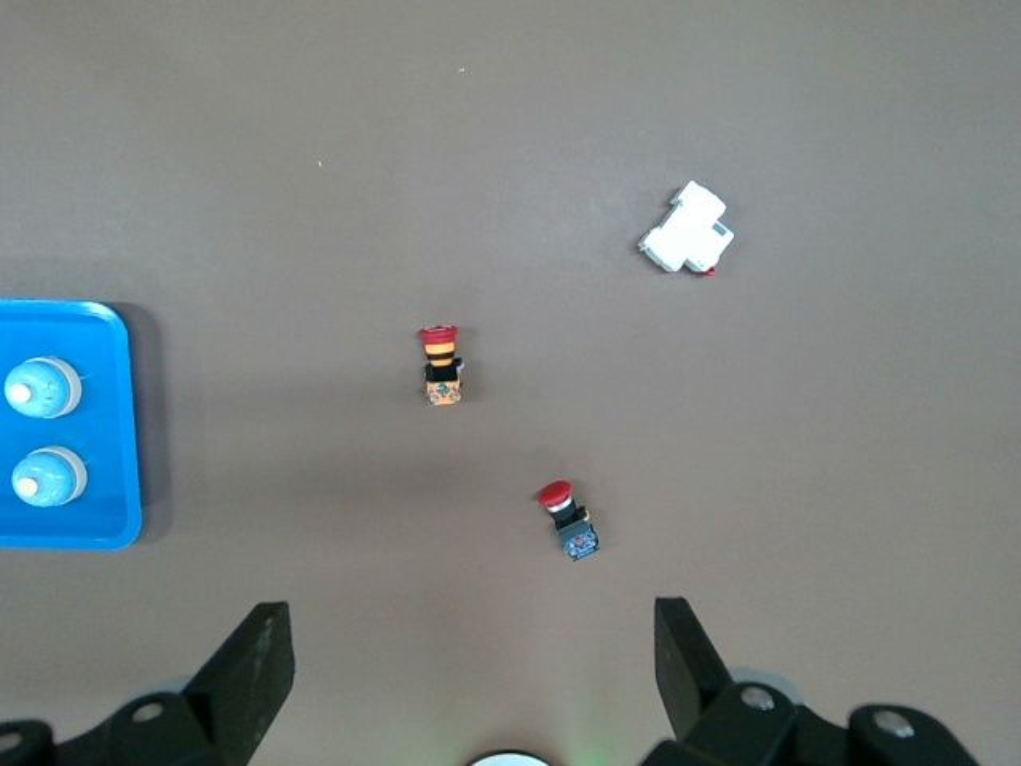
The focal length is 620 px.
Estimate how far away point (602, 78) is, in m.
0.60
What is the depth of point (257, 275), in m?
0.63
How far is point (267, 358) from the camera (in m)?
0.65
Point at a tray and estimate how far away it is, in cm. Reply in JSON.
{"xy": [83, 334], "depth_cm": 64.1}
